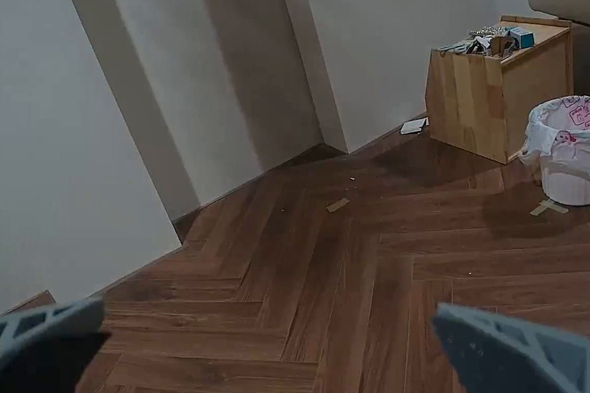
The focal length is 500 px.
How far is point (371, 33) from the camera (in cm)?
200.7
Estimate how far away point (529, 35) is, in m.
1.602
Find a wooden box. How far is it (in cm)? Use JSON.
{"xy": [480, 98], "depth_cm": 167.7}
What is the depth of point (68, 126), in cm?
157.8
